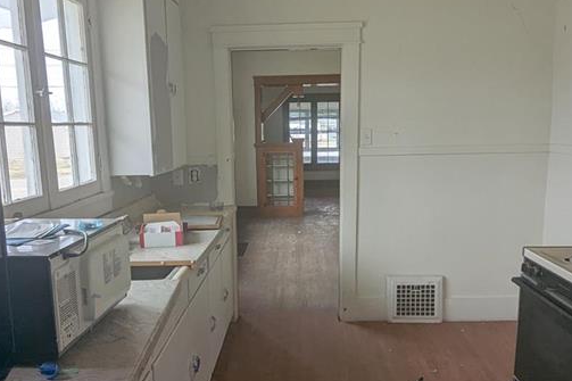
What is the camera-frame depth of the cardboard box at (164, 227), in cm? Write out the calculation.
Edge pixels: (139, 230), (184, 230)
True span across the view ≈ 24.2 cm
Span in the image = 184 − 139 = 45 px
Focal length ≈ 540 px
Distance = focal length × true span / span in the image = 540 × 24.2 / 45 = 290.4 cm
